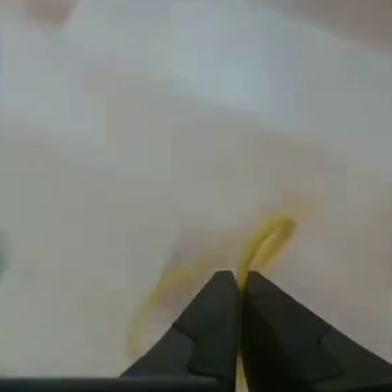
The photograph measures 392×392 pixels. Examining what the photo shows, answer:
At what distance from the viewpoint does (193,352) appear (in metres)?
0.065

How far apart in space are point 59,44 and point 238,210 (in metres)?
0.101

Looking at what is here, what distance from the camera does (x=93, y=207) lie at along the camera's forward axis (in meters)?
0.183

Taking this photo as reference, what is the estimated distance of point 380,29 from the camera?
0.571ft

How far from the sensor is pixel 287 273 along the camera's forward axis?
0.174m

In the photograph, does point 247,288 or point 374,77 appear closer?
point 247,288

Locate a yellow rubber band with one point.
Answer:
(262, 244)

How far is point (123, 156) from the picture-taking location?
18.2 centimetres

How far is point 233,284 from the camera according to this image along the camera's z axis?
9.7cm

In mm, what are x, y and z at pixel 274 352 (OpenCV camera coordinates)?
(13, 26, 72)

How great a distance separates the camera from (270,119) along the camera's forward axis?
0.581 feet

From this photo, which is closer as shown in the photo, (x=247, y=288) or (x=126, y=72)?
(x=247, y=288)

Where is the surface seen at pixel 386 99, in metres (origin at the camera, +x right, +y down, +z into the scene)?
(0.074, -0.037, 0.173)

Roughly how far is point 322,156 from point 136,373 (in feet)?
0.440

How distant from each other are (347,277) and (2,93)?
0.160m

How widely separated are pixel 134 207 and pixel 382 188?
0.321 ft

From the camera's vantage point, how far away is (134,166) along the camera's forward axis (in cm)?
18.2
